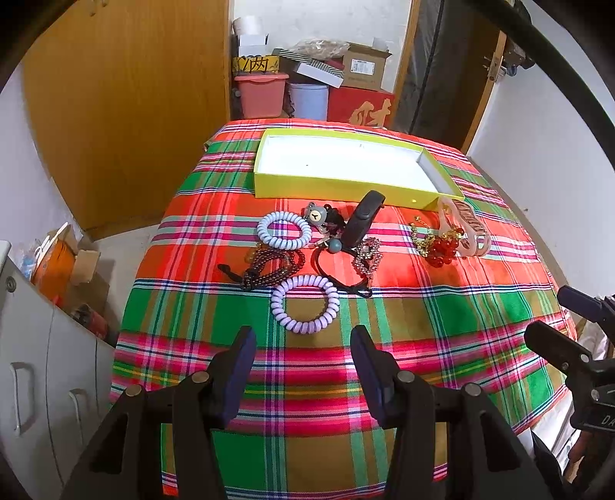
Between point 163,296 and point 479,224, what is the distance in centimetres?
33.0

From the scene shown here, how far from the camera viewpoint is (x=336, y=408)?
0.141m

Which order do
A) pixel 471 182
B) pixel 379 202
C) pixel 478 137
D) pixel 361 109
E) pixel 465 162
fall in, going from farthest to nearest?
pixel 478 137
pixel 361 109
pixel 465 162
pixel 471 182
pixel 379 202

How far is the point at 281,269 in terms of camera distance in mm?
202

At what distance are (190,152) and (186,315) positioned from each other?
743 millimetres

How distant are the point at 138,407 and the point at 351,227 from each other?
19.7cm

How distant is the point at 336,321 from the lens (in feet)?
0.599

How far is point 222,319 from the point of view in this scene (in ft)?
0.573

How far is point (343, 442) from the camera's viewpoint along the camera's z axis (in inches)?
4.98

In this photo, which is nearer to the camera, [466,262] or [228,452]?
[228,452]

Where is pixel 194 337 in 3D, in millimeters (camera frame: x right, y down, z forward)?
(-85, 53, 163)

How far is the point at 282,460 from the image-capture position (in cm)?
11.6

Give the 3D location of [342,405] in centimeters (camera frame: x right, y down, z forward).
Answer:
(2.6, 9.4, 14.3)

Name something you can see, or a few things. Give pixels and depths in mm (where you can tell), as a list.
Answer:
- black wristband (361, 221): 194 mm
- wooden wardrobe (127, 96)
- bear charm (316, 214): 228 mm
- dark bead bracelet (269, 267)
- yellow tray (338, 187): 252 mm

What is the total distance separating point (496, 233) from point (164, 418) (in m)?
0.424

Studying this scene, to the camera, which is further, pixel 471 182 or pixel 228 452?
pixel 471 182

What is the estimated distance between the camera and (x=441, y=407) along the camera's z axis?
6.2 cm

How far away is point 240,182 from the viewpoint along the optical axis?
0.282 m
